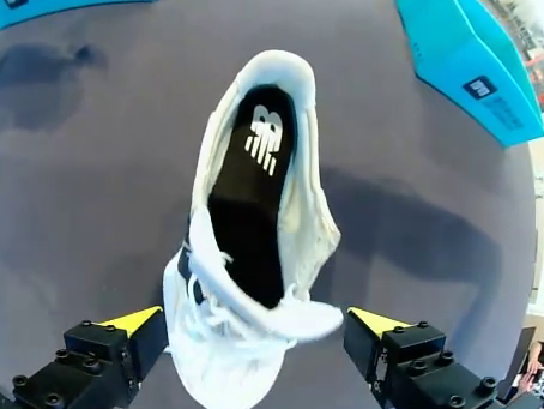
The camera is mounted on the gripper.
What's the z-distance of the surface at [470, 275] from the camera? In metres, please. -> The depth is 0.322 m.
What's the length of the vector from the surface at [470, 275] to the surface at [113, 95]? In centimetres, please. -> The distance is about 57.2 cm.
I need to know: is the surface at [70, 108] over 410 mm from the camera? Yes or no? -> No.
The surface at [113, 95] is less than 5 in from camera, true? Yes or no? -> No.
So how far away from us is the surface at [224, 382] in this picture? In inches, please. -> Around 6.2 in.
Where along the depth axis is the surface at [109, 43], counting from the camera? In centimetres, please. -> 21.4 cm, roughly.
